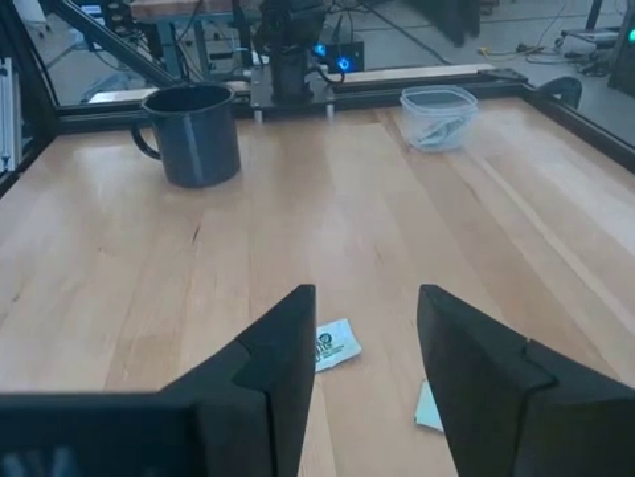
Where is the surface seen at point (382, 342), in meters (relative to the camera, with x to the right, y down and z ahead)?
(0.047, 0.074, 0.300)

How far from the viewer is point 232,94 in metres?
0.486

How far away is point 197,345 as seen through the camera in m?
0.309

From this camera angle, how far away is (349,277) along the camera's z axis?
14.12 inches

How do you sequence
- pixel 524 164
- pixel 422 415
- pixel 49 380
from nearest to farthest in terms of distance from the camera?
pixel 422 415
pixel 49 380
pixel 524 164

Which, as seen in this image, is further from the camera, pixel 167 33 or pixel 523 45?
pixel 523 45

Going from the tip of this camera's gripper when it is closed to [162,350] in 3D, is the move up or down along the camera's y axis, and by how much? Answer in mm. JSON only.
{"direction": "down", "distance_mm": 61}

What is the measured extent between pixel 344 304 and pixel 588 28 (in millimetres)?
5482

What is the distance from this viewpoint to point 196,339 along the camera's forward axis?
0.312 meters

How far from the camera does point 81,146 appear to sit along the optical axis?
24.40 inches

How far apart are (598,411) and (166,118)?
1.550 feet

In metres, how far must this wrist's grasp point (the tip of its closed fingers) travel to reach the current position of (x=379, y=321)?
0.215

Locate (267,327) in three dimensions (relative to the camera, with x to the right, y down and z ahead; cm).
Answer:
(-0.9, 1.6, 7.8)

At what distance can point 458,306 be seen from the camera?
0.089 m

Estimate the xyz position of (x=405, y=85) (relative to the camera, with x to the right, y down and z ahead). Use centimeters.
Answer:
(14.9, -25.6, 71.0)

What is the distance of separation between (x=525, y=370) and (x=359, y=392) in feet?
0.723

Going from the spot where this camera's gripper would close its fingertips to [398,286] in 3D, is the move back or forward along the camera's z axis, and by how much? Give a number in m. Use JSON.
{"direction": "forward", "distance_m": 0.237}

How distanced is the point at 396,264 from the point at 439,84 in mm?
479

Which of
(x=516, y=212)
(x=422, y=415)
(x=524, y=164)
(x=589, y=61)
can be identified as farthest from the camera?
(x=589, y=61)

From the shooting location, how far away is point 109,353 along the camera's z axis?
1.009ft

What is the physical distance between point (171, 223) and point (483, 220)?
1.031 ft

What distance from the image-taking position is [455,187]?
0.469 meters

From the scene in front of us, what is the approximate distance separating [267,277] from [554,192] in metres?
0.321

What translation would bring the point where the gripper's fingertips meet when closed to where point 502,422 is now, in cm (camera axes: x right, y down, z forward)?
(1.5, 1.0, -4.2)

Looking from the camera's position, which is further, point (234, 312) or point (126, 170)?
point (126, 170)

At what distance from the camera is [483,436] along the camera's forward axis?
0.239ft

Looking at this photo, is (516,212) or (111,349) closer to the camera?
(111,349)
